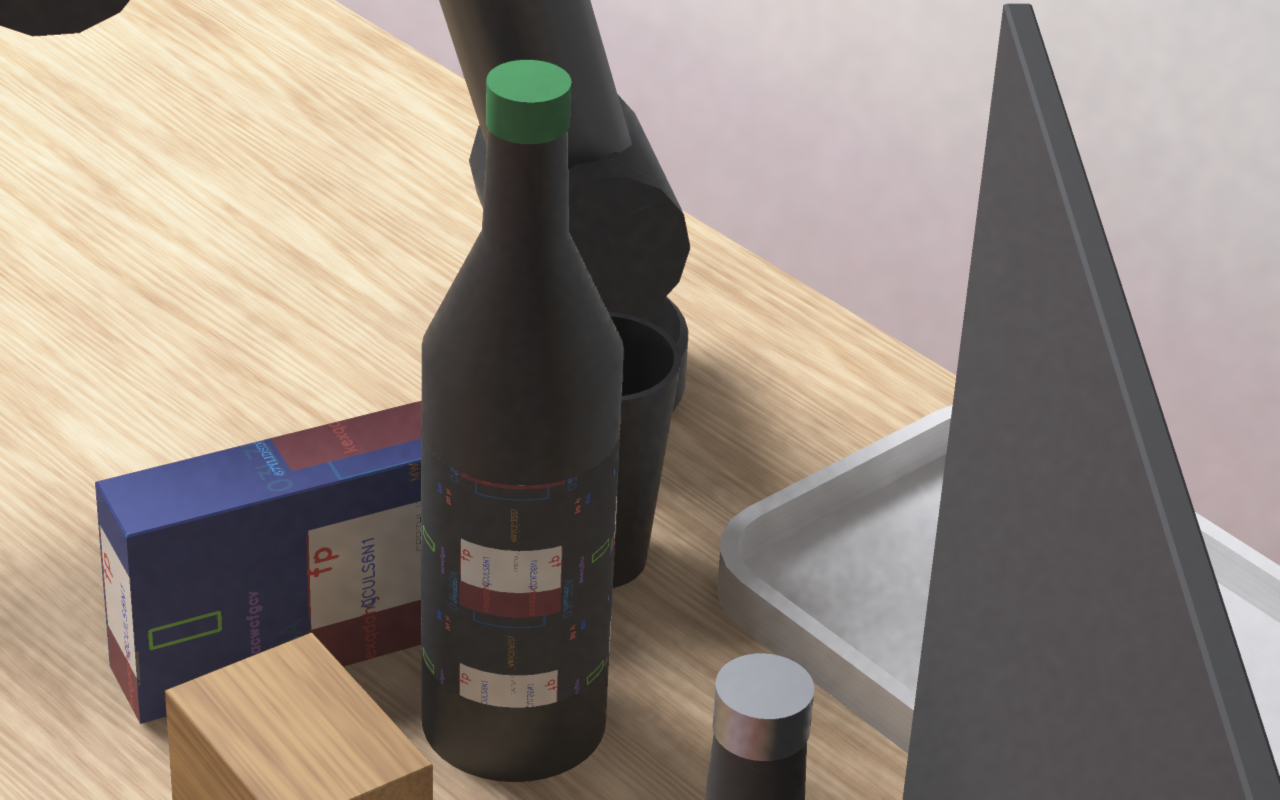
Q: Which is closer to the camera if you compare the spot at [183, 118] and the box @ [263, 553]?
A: the box @ [263, 553]
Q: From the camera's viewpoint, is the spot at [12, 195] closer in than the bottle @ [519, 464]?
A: no
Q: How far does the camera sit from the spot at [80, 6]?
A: roughly 120 cm
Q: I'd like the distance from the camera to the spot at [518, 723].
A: roughly 119 cm
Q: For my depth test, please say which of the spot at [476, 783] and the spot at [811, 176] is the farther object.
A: the spot at [811, 176]
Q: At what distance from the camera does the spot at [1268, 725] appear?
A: roughly 125 cm
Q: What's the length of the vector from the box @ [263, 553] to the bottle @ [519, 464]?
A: roughly 14 cm
